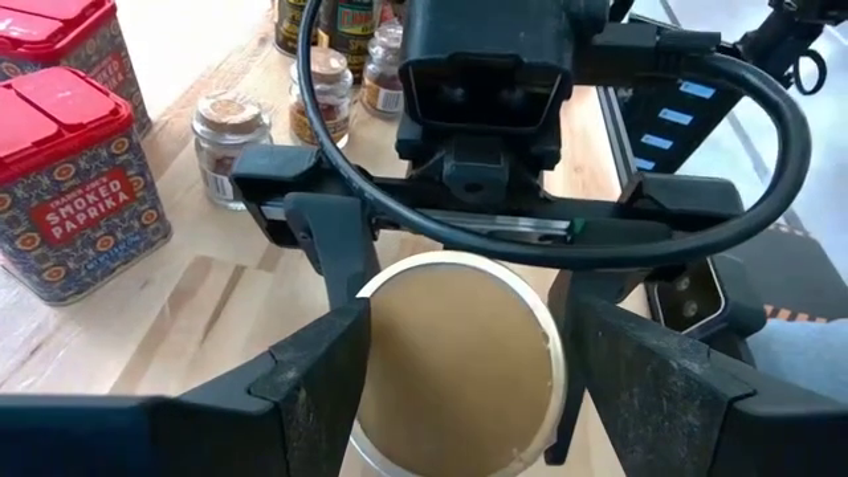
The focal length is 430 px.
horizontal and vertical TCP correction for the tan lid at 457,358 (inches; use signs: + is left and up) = [0.1, -0.4]
